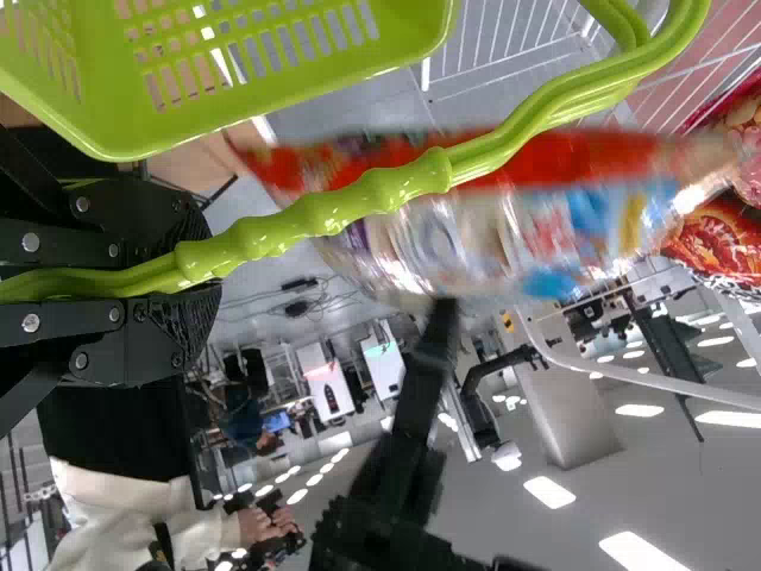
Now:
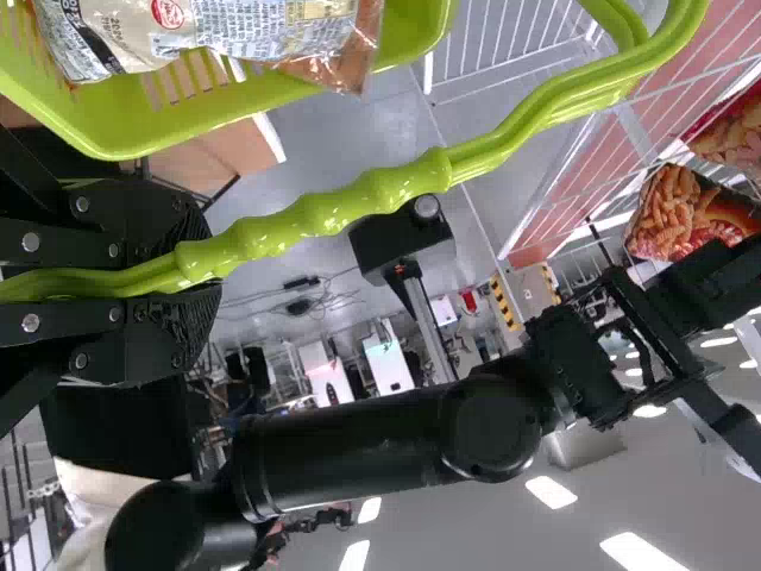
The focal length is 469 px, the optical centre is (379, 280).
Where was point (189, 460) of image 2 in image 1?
[187, 462]
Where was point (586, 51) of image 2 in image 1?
[582, 48]
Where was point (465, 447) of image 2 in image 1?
moved
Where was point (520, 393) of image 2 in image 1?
moved
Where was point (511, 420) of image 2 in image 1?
moved
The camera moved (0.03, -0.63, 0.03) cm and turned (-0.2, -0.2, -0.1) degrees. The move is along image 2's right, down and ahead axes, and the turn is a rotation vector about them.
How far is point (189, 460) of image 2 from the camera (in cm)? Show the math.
Same point in image 1: (187, 462)
Lens distortion: small
Without the rotation = (187, 462) rotated by (0.2, 0.2, 0.1) degrees = (189, 460)
Parallax in x = 189 - 189 = 0 px, too small to triangulate
Estimated depth: about 117.2 cm
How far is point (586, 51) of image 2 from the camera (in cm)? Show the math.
Same point in image 1: (582, 48)
Lens distortion: small
Without the rotation = (582, 48) rotated by (0.2, 0.2, 0.1) degrees = (585, 46)
Parallax in y = 46 - 51 = -5 px, too small to triangulate
Estimated depth: about 68.7 cm
